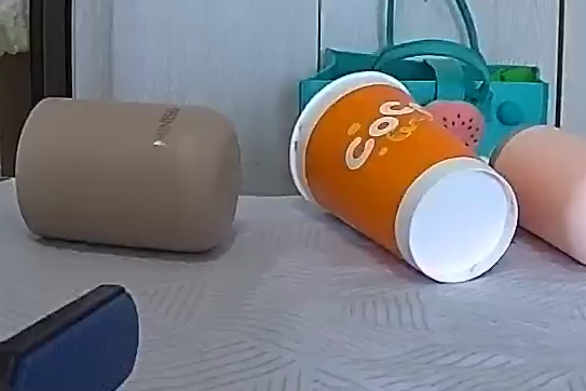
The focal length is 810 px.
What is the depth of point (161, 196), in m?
0.379
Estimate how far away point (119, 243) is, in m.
0.395
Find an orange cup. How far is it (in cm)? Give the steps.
Location: (373, 158)
Edge pixels: (368, 237), (439, 125)
Span in the image = √((439 − 368)² + (237 − 125)²) = 133 px
True span ≈ 6.8 cm
Distance from the camera = focal length × true span / span in the image = 810 × 6.8 / 133 = 41.4 cm
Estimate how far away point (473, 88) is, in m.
0.952
